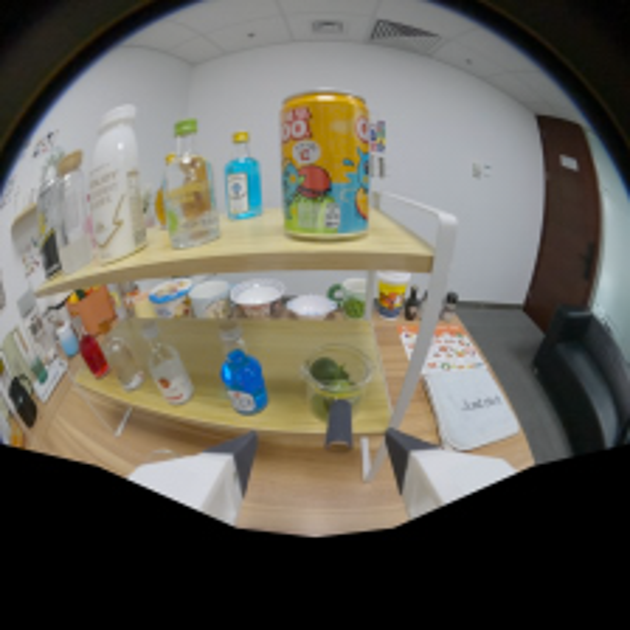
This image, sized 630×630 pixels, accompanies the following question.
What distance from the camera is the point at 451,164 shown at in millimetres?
1502

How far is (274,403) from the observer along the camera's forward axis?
24.6cm

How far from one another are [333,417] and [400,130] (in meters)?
2.064

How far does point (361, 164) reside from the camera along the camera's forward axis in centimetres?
11.7

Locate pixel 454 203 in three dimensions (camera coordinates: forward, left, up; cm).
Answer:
(168.6, -118.5, 96.3)

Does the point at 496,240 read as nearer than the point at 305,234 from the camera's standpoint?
No

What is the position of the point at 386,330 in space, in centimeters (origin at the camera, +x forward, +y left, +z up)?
(62.6, -18.8, -3.6)

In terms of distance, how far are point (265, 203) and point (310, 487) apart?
1.925m

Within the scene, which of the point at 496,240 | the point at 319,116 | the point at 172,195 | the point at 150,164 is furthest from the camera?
the point at 496,240

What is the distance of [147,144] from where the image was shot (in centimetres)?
101.6

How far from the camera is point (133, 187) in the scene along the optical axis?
13.8cm

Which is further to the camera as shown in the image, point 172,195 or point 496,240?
point 496,240

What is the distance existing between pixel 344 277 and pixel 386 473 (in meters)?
1.868

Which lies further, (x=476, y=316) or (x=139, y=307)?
(x=476, y=316)

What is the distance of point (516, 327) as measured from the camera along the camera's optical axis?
1.826m

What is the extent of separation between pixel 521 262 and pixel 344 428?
2867mm

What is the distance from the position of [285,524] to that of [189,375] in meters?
0.243

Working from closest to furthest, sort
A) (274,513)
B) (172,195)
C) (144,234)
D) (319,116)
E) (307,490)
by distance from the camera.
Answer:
(319,116) → (172,195) → (144,234) → (274,513) → (307,490)

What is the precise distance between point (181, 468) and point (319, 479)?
301 millimetres

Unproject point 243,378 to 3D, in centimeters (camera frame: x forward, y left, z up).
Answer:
(20.7, 6.4, -5.5)

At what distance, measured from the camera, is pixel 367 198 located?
13.1 centimetres

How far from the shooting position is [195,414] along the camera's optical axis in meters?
0.227

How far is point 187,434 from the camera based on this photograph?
36.1 cm
